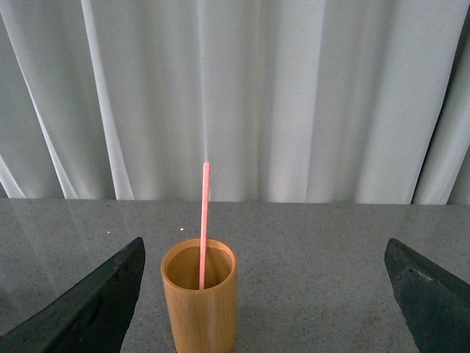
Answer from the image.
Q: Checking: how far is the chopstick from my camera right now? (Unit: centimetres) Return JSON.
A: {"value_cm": 33.7}
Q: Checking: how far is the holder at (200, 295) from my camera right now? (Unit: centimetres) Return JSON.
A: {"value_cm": 28.1}
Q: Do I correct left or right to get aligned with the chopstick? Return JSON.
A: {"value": "left"}
